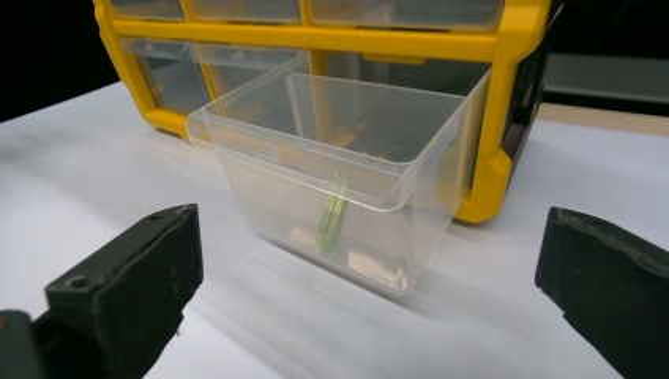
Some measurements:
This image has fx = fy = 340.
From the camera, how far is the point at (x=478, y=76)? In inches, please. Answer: 7.4
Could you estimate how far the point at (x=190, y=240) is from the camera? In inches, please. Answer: 3.2
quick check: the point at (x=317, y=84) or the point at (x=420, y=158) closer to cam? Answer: point at (x=420, y=158)
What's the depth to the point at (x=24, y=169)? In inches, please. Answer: 14.3
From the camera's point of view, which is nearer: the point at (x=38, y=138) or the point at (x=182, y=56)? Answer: point at (x=182, y=56)
